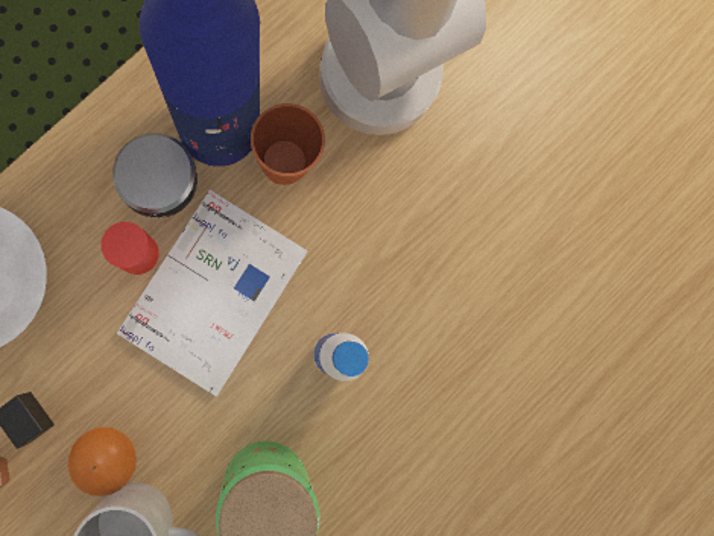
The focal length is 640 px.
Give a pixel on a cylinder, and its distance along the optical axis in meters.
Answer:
[129,248], 0.594 meters

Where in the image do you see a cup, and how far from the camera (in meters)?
(287, 141), 0.693 meters

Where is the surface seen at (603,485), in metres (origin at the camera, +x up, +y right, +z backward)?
(-0.229, 0.256, -0.711)

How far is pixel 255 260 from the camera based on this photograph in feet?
2.195

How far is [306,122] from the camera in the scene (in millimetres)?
638

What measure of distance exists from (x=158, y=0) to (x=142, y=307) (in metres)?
0.329

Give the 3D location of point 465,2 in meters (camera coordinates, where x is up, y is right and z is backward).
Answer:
(0.225, 0.090, -0.561)

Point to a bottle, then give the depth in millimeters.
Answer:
[341,356], 550 millimeters

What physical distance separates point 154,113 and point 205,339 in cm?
25.2

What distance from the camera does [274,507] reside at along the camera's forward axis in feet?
1.684

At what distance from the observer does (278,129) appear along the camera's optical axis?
663mm

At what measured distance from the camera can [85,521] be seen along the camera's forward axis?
0.538 m

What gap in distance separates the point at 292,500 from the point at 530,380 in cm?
31.3

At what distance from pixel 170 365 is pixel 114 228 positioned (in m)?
0.153

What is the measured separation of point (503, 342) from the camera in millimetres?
711

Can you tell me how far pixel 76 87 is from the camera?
1430 mm

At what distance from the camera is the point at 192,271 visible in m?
0.657
